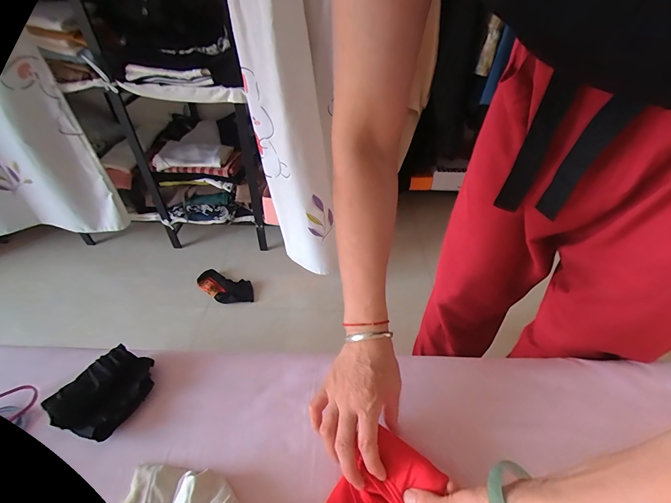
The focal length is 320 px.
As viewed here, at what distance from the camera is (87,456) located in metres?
0.366

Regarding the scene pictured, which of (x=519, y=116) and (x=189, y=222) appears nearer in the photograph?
(x=519, y=116)

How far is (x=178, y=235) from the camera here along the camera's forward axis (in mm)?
1255

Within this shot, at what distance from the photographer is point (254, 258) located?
1.273 metres

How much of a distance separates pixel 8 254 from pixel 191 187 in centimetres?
67.5

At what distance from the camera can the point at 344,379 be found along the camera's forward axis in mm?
358

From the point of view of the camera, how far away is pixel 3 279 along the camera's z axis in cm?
109.1

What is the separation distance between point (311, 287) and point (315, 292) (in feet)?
0.084

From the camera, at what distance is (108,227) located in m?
1.144

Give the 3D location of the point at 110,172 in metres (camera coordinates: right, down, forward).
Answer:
(-0.810, -0.284, 1.162)

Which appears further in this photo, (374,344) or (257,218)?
(257,218)

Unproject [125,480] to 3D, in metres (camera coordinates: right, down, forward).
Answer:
(-0.229, 0.250, 0.353)

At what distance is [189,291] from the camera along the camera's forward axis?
132.4 cm

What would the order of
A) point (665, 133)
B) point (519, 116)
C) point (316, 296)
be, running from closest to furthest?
point (665, 133) → point (519, 116) → point (316, 296)

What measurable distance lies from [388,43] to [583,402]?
0.484 m

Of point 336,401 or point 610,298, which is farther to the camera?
point 610,298

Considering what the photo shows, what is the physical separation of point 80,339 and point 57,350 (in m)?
0.850

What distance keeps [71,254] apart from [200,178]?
0.570 m

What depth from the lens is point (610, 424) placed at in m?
0.386

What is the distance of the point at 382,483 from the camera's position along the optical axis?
13.21 inches

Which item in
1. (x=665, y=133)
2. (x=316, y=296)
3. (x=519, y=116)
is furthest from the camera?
(x=316, y=296)

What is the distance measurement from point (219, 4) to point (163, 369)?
93.8 centimetres

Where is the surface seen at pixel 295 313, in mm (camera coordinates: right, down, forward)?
(-139, 214, 1107)
